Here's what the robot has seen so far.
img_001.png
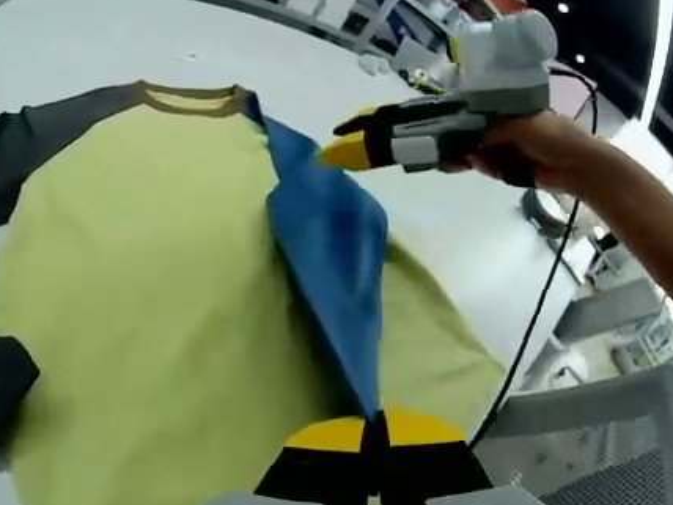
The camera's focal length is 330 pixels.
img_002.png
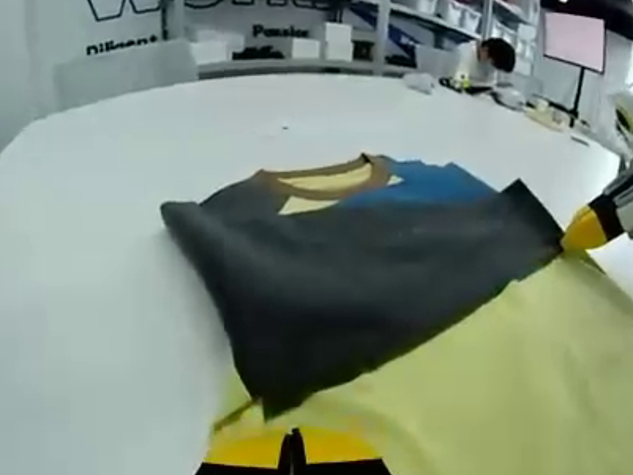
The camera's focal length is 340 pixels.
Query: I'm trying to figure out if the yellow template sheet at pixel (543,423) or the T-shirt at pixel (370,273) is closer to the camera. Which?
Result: the yellow template sheet
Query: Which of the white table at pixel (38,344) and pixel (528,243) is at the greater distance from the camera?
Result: pixel (528,243)
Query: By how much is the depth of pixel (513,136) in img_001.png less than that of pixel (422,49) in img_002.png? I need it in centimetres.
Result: 184.1 centimetres
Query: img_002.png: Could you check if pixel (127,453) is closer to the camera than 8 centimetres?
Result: no
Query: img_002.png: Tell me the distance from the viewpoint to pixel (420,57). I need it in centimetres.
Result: 208.2 centimetres
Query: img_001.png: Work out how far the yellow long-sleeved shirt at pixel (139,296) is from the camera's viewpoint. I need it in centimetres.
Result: 16.3 centimetres
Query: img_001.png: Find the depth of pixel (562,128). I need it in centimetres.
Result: 18.8 centimetres
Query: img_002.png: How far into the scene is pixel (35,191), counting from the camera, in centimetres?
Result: 28.0 centimetres
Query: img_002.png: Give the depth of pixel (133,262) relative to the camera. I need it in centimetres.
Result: 19.5 centimetres
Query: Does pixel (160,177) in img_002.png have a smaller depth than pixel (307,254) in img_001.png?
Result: no
